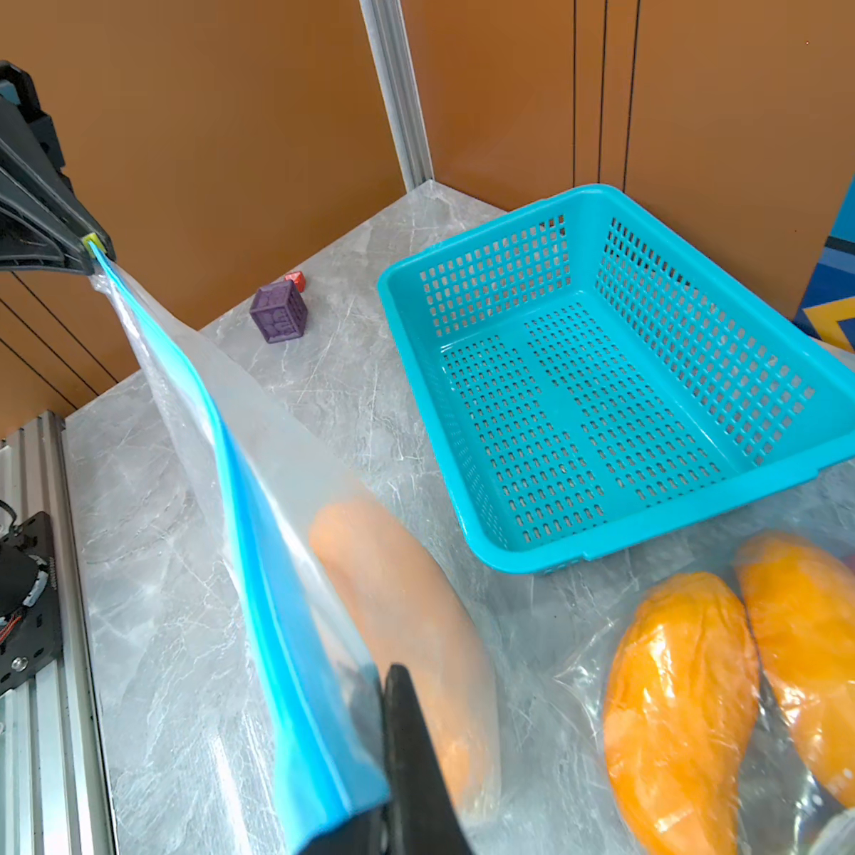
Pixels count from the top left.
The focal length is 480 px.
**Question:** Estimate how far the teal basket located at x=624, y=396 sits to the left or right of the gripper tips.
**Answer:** 22.7 centimetres right

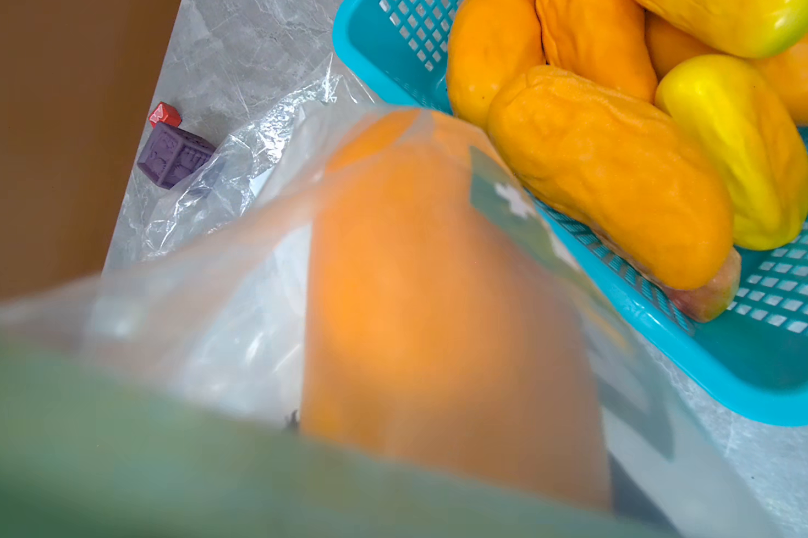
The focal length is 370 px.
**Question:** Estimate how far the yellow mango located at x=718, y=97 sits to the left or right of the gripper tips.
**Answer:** 14.9 centimetres right

